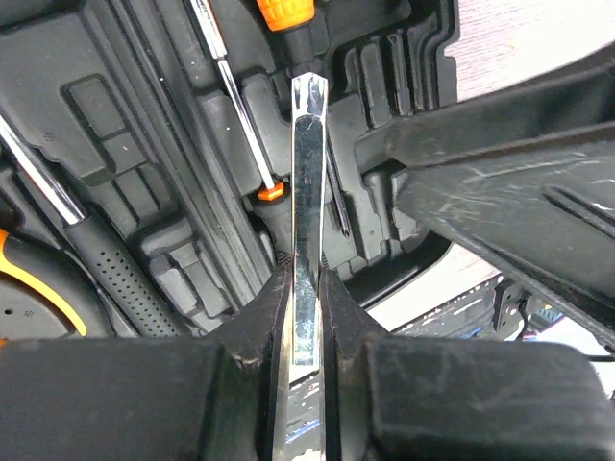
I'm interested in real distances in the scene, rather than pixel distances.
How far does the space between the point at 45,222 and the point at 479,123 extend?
7.12 inches

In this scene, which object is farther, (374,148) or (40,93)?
(374,148)

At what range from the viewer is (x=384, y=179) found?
0.764ft

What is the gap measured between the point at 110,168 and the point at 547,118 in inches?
6.51

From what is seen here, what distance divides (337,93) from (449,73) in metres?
0.063

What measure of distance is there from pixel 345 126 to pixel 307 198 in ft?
0.282

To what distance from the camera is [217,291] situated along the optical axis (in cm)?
21.1

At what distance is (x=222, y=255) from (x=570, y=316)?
149 mm

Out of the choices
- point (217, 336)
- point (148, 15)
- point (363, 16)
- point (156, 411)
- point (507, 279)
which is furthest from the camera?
point (507, 279)

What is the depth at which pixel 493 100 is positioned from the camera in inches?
4.82

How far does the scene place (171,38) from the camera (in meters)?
0.152

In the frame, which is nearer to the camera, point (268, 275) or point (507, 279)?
point (268, 275)

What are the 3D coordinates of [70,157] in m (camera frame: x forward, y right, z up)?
(0.147, -0.093, 0.029)

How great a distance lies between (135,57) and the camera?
138mm

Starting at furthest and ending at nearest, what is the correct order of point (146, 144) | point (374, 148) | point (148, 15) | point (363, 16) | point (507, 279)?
1. point (507, 279)
2. point (374, 148)
3. point (363, 16)
4. point (146, 144)
5. point (148, 15)

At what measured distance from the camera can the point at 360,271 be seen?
0.276 m

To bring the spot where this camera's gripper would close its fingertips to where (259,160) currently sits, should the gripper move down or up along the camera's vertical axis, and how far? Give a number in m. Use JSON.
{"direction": "up", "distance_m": 0.052}

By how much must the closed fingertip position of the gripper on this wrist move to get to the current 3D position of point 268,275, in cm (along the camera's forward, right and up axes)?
(6.4, -2.0, -0.7)

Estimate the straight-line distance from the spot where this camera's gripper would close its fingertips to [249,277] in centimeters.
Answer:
6.6

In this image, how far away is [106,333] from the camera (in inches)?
7.43

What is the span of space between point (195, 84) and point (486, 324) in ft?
1.286

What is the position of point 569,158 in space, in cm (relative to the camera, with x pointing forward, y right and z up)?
(9.0, 6.3, 1.8)

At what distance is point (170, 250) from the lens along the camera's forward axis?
0.189 meters

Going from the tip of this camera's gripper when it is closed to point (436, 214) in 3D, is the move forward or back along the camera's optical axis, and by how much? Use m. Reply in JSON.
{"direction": "back", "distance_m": 0.046}

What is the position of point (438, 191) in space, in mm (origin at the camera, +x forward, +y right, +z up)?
(100, 35, 11)

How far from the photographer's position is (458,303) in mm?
375
